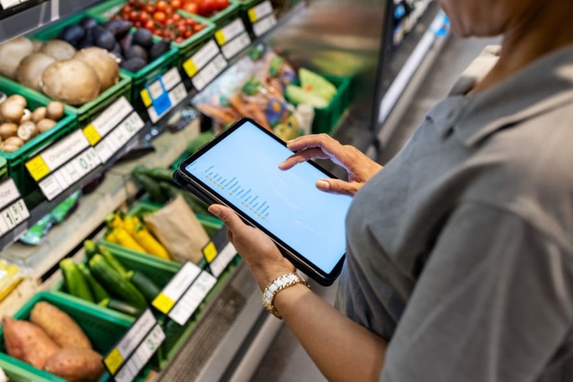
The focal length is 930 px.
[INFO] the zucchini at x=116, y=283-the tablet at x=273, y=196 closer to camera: tablet
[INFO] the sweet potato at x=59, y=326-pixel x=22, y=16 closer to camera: pixel x=22, y=16
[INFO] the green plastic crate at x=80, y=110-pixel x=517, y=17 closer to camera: pixel x=517, y=17
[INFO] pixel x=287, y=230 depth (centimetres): 141.9
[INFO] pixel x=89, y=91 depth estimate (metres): 1.671
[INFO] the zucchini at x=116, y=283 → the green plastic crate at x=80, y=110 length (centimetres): 38.8
